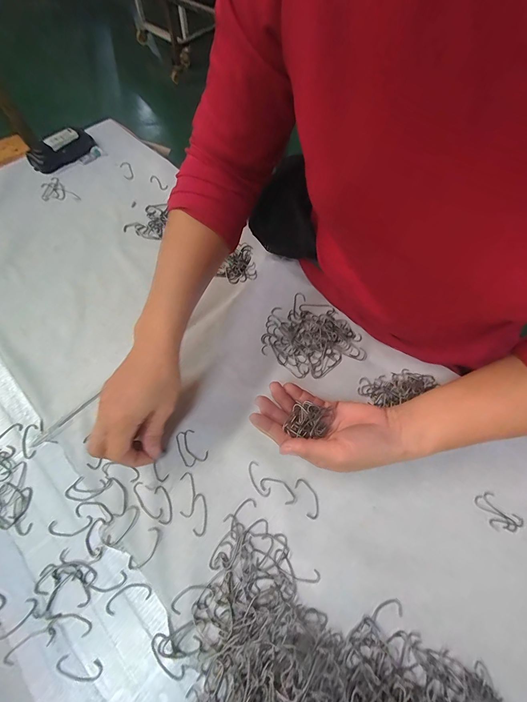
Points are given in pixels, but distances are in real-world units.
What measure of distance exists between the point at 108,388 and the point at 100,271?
0.739 ft

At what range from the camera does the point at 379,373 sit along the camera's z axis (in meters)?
0.37

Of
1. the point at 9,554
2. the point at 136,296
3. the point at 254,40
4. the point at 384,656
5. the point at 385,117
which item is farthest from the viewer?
the point at 136,296

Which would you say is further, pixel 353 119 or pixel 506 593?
pixel 506 593

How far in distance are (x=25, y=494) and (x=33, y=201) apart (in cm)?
44.5

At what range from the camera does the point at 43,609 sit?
0.27m

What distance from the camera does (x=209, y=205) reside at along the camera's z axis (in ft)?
0.99

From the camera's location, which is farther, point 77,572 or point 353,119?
point 77,572

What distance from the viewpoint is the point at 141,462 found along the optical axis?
0.992 ft

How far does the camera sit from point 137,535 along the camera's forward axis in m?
0.30

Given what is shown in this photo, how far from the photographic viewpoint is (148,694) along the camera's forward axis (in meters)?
0.25

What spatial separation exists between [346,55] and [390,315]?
0.721ft

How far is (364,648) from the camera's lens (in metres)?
0.26

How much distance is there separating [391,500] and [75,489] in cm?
31.7

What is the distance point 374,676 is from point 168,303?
359 mm

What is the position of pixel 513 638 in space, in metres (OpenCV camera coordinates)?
(0.217, 0.250, 0.271)

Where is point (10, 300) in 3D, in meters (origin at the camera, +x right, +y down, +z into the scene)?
(-0.330, -0.066, 0.408)

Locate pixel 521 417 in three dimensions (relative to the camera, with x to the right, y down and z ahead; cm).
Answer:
(22.1, 5.7, 26.8)

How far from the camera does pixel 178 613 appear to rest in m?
0.27

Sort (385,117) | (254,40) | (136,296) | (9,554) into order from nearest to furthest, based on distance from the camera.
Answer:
(385,117) < (254,40) < (9,554) < (136,296)

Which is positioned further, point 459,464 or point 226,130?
point 459,464

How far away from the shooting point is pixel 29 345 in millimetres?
381

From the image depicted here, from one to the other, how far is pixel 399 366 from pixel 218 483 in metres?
0.25
